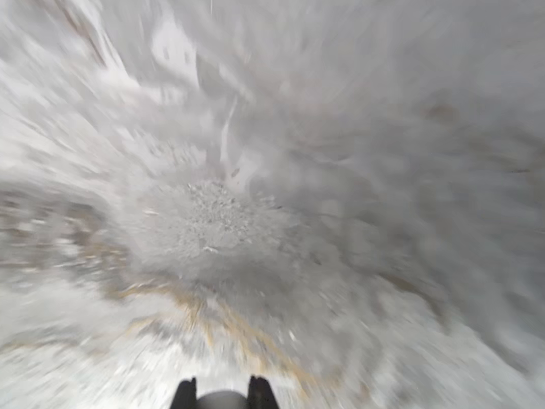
How far does pixel (x=496, y=15) lie from the point of view of this shot (meters)? Number only. 0.190
How far does pixel (x=209, y=302) lie from the point of view of this shot (meters)? Number only. 0.160
How far does pixel (x=45, y=293) lie from the point of view of this shot (meters)? Number only. 0.151
How far does pixel (x=368, y=317) lie from the point of view of this shot (meters)? Number only. 0.168
